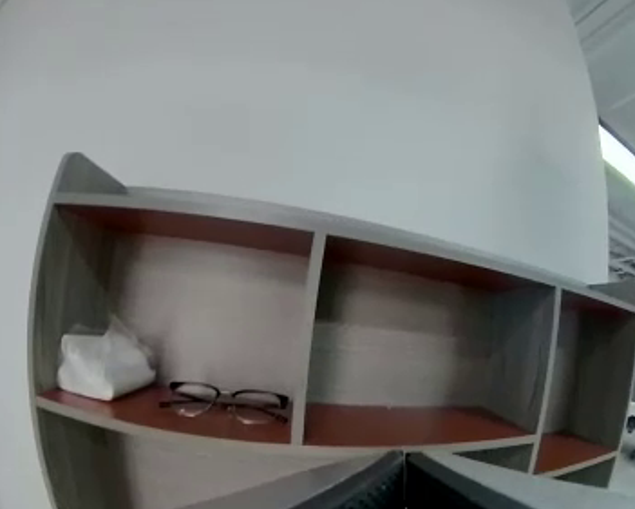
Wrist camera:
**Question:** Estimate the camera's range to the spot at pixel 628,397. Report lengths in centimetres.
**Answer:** Maybe 22.5 centimetres.

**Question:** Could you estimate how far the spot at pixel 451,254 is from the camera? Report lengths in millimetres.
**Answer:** I'd estimate 263 millimetres.

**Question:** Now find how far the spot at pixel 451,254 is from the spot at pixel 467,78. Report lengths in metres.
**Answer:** They're about 0.440 metres apart.

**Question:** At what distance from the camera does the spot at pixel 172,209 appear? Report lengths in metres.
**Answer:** Its depth is about 0.266 metres.

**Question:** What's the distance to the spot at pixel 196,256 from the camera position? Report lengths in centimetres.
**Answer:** It's 38.6 centimetres away.

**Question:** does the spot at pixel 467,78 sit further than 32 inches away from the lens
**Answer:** no

